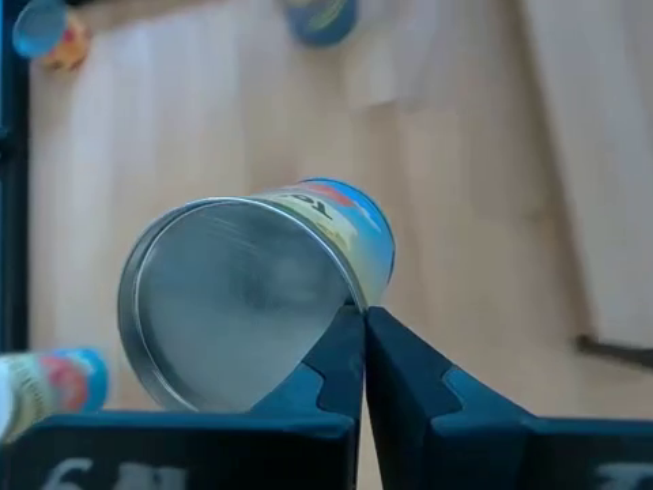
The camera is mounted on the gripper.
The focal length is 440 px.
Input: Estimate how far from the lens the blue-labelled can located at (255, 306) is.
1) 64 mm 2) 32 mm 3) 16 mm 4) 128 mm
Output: 4
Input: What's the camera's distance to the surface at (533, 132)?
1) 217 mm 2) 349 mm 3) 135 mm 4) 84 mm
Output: 2
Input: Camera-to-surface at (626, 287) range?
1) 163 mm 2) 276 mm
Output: 2
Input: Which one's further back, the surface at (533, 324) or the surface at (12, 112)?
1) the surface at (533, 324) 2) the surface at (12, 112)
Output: 2
